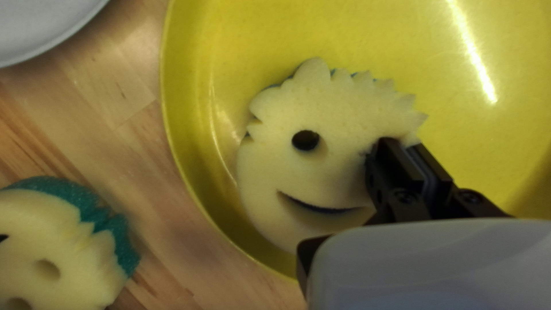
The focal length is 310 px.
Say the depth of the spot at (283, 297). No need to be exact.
23 cm
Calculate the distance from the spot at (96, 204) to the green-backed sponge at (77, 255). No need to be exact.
4 cm
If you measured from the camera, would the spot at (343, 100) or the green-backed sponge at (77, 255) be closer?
the spot at (343, 100)
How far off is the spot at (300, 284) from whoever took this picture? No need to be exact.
10 cm
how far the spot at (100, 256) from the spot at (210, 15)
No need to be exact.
15 cm
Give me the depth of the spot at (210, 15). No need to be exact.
16 cm
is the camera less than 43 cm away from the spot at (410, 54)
yes
